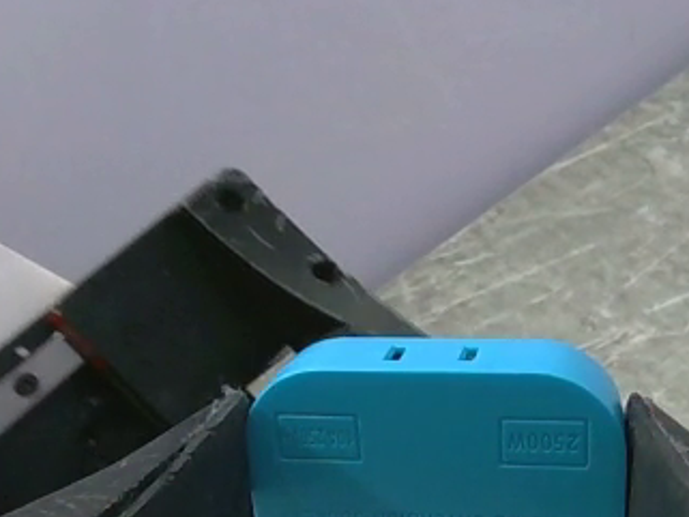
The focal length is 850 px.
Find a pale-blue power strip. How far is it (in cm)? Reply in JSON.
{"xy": [441, 477], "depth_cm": 13.9}
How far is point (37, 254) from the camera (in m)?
0.677
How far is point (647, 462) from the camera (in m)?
0.126
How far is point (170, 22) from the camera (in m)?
0.628
